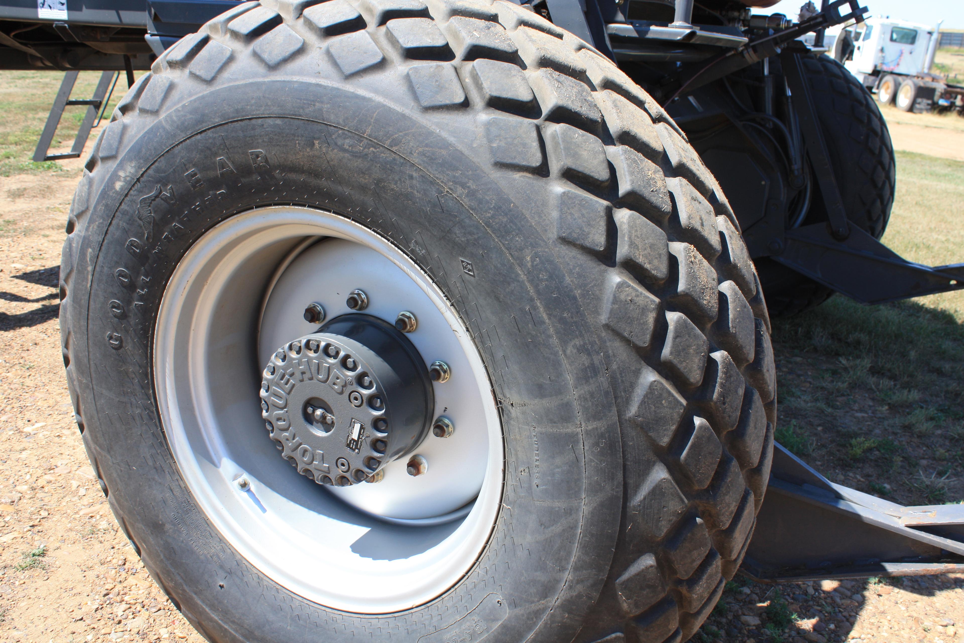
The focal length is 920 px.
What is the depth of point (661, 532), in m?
1.34
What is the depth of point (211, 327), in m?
1.66
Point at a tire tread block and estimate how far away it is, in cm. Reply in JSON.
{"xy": [735, 324], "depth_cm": 137.6}
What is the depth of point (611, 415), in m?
1.31
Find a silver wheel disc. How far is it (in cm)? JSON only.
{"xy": [238, 447], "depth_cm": 171.7}
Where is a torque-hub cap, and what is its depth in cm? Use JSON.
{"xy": [347, 399], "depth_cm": 152.7}
